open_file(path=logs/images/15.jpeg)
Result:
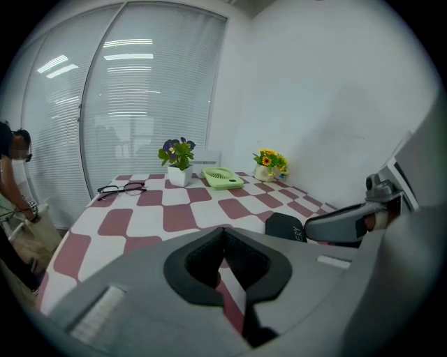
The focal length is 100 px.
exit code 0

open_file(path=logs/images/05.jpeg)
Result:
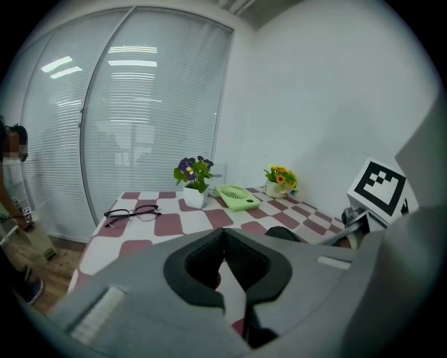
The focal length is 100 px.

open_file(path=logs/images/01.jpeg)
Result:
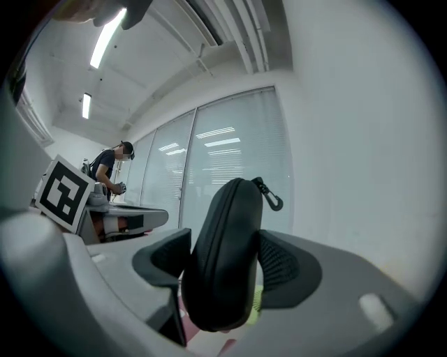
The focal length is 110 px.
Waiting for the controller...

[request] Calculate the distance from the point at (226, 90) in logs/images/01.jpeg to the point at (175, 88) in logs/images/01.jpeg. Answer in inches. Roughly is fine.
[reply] Roughly 57 inches
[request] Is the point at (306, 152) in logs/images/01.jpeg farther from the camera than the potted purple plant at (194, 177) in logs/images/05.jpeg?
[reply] Yes
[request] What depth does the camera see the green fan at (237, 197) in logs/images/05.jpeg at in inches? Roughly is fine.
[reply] Roughly 14 inches
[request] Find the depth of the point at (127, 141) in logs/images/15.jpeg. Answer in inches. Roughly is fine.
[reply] Roughly 23 inches
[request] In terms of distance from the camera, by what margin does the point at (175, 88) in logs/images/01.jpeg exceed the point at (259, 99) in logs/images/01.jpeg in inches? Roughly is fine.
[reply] Roughly 31 inches
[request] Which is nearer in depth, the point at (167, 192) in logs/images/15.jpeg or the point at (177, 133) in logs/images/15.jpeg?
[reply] The point at (167, 192) in logs/images/15.jpeg
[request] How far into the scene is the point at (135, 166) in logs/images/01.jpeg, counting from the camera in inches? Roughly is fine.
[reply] Roughly 76 inches
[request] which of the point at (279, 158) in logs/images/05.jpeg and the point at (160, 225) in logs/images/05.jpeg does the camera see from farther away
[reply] The point at (279, 158) in logs/images/05.jpeg
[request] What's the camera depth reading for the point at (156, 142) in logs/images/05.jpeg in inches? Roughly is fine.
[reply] Roughly 25 inches
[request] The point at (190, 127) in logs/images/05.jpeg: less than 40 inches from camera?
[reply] Yes
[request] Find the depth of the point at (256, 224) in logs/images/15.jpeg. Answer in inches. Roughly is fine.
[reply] Roughly 8 inches
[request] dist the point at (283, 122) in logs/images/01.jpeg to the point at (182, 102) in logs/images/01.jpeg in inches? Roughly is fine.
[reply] Roughly 64 inches
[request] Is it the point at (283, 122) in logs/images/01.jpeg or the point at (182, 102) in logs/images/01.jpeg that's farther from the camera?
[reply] The point at (182, 102) in logs/images/01.jpeg
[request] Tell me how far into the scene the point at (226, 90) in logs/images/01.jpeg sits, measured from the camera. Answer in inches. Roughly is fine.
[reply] Roughly 46 inches
